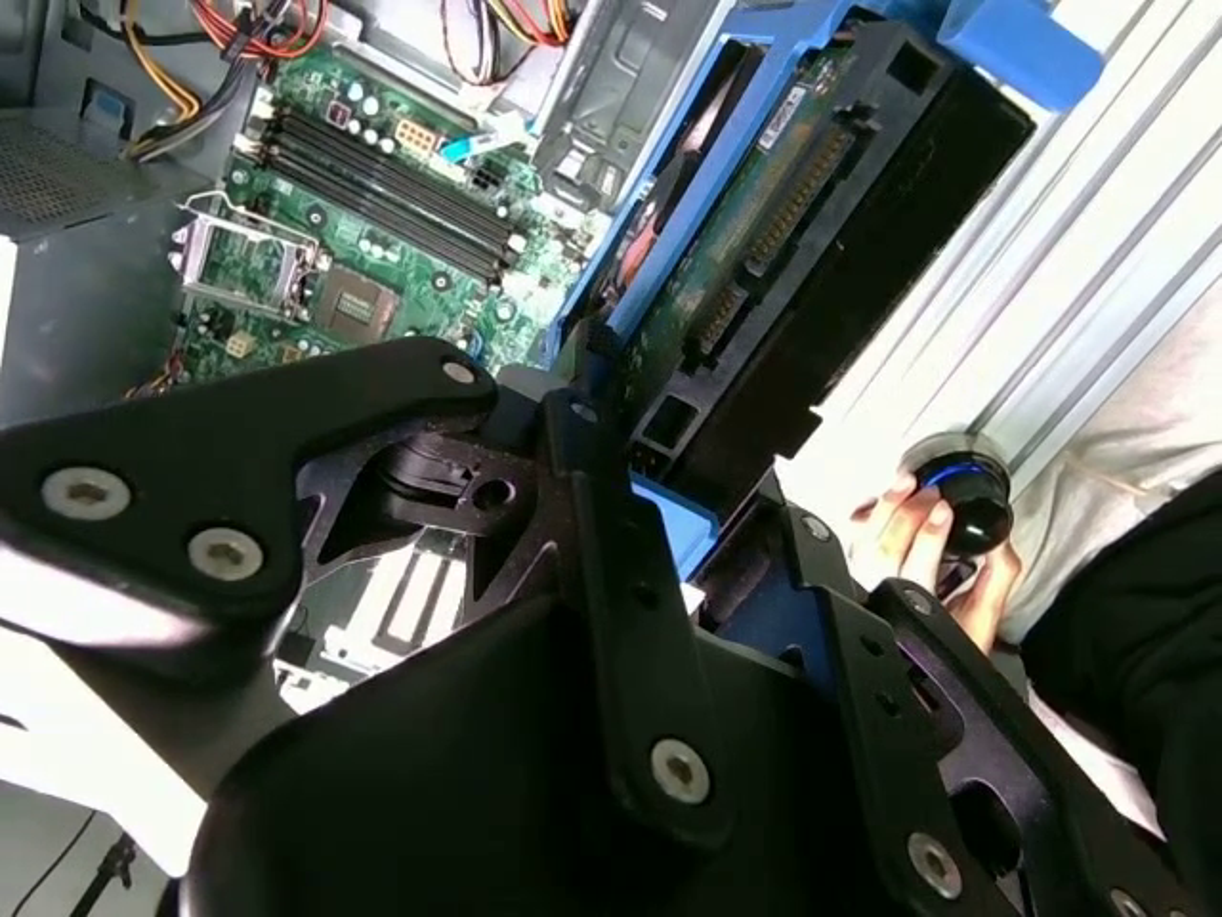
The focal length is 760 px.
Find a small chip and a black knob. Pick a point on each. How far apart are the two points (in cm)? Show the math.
Small chip: pixel (358, 306), depth ~ 43.3 cm
Black knob: pixel (974, 482), depth ~ 44.6 cm
Gap in the image plane ~ 37.5 cm
Depth gap = 44.6 - 43.3 = 1.3 cm
Total distance = sqrt(gap in the image plane**2 + depth gap**2) = sqrt(37.5**2 + 1.3**2) = 37.5 cm
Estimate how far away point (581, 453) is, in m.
0.107
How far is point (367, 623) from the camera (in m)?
0.421
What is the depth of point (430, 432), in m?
0.104
